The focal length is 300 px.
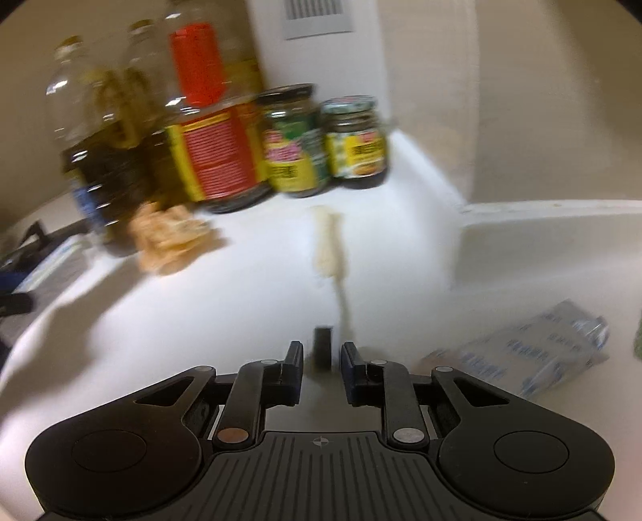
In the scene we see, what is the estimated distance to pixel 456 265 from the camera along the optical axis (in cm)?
18.7

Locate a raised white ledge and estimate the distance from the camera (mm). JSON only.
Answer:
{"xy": [542, 241], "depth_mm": 173}

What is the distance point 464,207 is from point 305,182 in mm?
191

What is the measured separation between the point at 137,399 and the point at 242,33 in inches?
14.39

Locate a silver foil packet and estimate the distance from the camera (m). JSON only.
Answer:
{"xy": [534, 353], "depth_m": 0.126}

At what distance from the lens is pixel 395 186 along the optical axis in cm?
31.4

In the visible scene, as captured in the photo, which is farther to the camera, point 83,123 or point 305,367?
point 83,123

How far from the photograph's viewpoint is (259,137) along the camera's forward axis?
0.305m

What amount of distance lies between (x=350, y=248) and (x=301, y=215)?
0.080 metres

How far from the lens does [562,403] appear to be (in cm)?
11.9

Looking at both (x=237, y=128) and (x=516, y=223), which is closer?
(x=516, y=223)

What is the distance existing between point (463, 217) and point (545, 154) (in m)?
0.078

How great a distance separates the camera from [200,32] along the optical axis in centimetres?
20.7

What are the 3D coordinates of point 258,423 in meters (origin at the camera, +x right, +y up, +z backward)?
(-0.014, -0.034, -0.063)

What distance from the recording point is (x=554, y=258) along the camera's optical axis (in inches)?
7.21

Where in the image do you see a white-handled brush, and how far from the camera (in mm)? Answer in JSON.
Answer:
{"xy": [330, 245], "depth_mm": 260}

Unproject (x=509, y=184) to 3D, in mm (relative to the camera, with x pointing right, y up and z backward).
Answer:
(124, 60, -162)

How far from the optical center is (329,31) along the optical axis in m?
0.267

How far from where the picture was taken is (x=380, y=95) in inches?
12.60

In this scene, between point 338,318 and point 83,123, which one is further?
point 83,123
